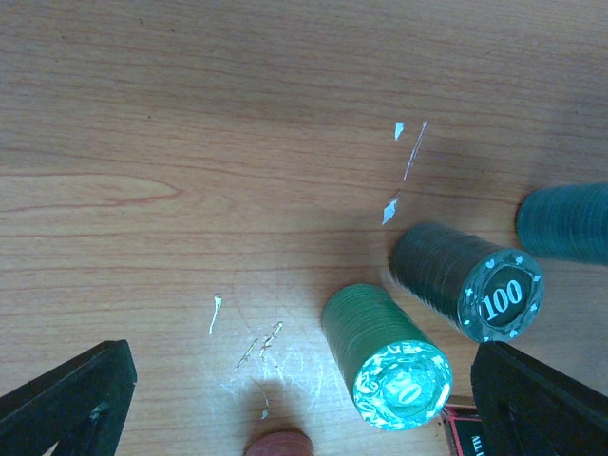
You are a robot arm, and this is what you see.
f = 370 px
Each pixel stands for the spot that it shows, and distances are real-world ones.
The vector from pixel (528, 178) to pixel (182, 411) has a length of 21 cm.
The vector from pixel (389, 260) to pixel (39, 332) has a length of 16 cm.
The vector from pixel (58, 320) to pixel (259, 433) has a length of 11 cm.
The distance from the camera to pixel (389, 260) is 19 cm.
